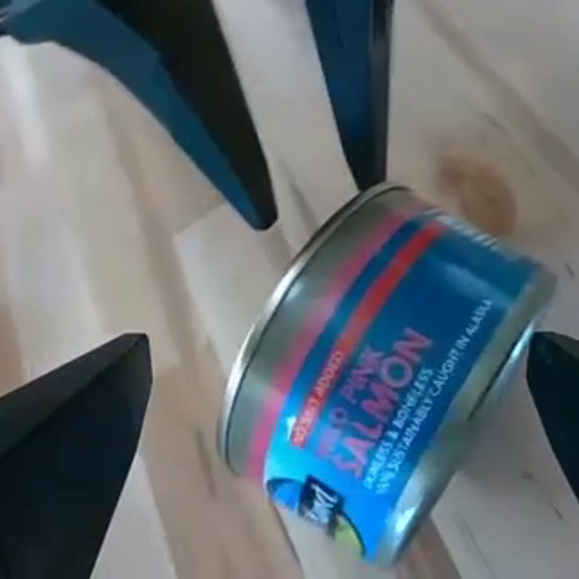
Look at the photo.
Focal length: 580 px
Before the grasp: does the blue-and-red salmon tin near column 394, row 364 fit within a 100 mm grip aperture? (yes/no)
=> Yes.
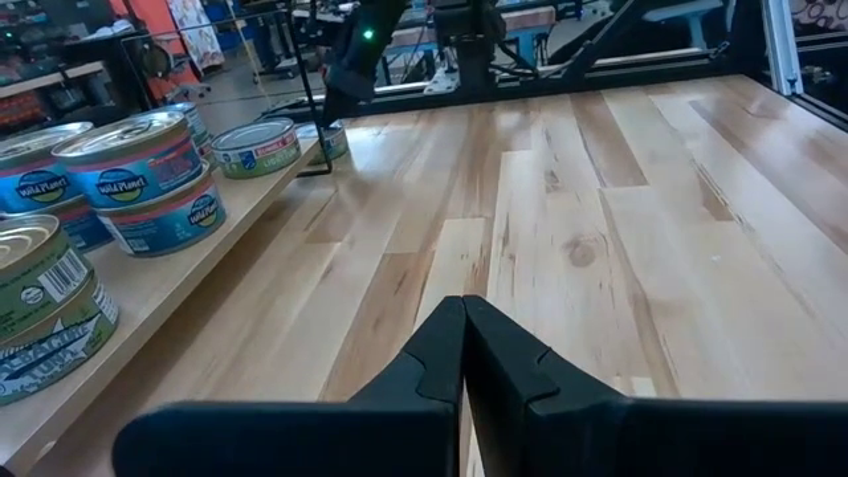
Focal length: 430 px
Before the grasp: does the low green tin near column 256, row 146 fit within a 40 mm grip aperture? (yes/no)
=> No.
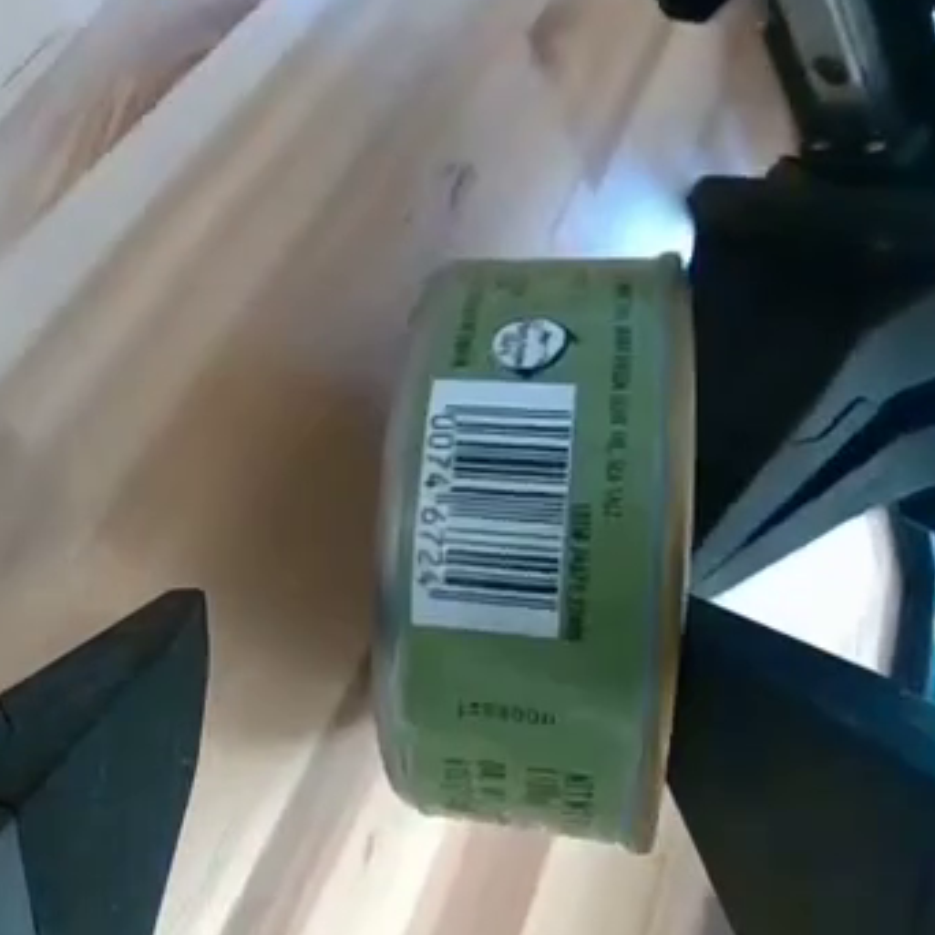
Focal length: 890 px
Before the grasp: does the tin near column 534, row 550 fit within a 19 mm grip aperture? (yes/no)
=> No.
